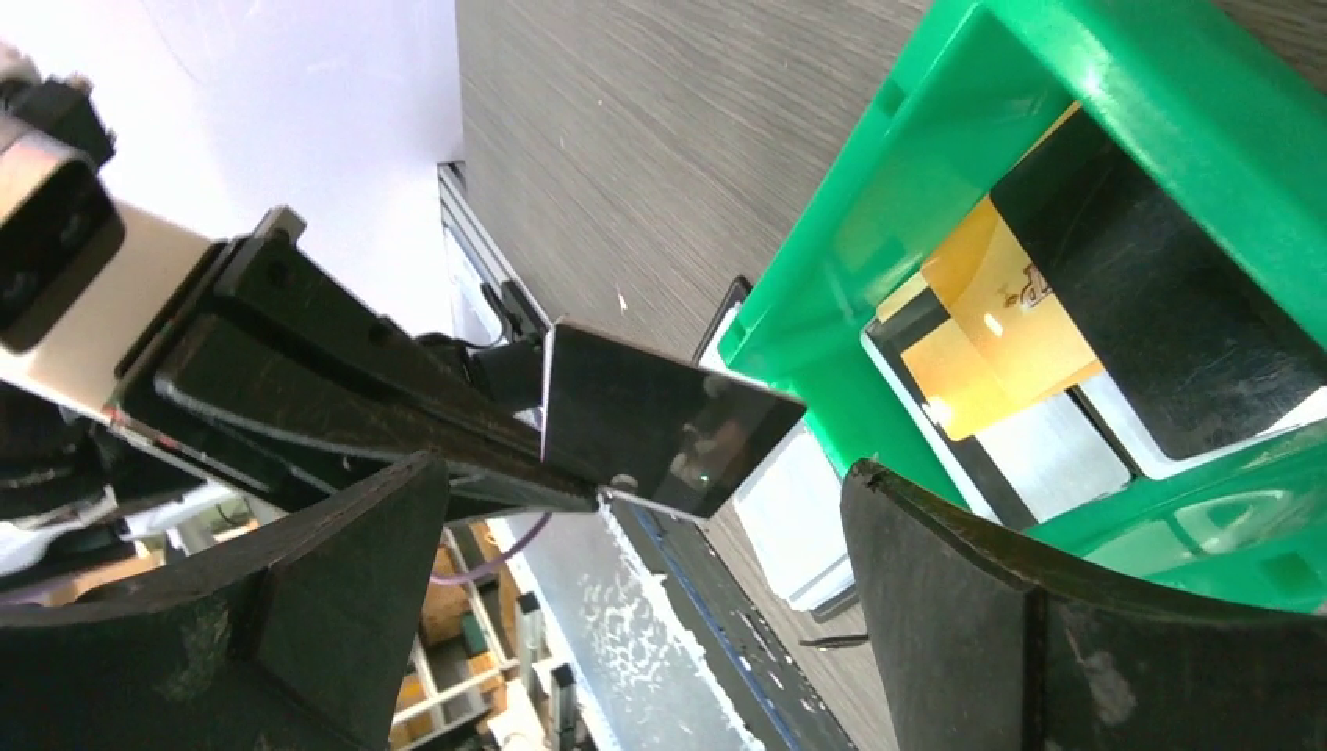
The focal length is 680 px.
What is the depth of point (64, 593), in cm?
44.0
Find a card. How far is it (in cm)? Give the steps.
Pixel: (664, 413)
Opposite edges: (543, 395), (761, 463)
Apparent size = sqrt((761 - 543)^2 + (463 - 395)^2) = 228 px
Physical size: about 5.4 cm
Depth = focal length * physical size / apparent size = 680 * 5.4 / 228 = 16.1 cm
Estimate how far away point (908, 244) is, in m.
0.201
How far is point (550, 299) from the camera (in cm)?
58.5
